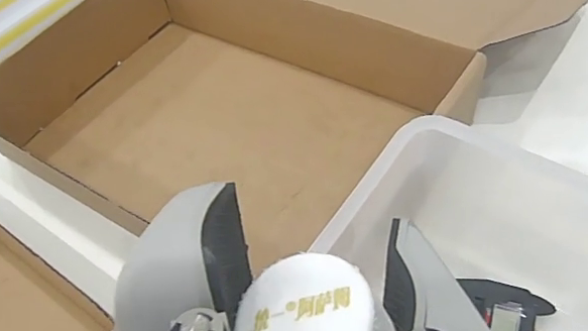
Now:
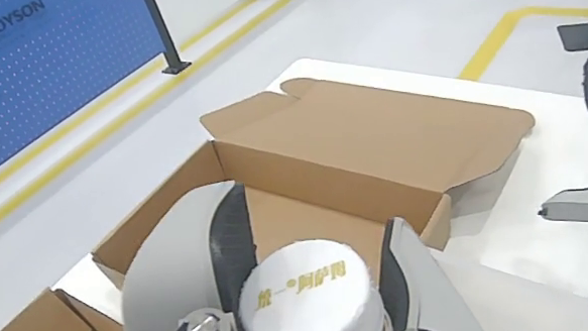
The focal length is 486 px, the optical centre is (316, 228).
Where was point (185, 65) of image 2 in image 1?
out of view
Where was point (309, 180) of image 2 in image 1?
[283, 25]
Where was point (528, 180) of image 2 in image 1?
out of view
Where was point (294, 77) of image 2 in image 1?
out of view
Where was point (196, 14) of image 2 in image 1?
out of view
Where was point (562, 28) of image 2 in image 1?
out of view
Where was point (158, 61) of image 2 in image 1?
out of view
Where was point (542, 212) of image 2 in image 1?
out of view
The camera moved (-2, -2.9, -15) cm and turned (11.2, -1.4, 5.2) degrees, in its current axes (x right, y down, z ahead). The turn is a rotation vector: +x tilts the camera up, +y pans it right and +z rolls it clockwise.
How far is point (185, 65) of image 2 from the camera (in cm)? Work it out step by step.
Same point in image 1: out of view, so can't triangulate
Estimated depth ≈ 281.2 cm
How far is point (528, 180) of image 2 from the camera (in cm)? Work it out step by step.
Same point in image 1: out of view, so can't triangulate
Estimated depth ≈ 57.0 cm
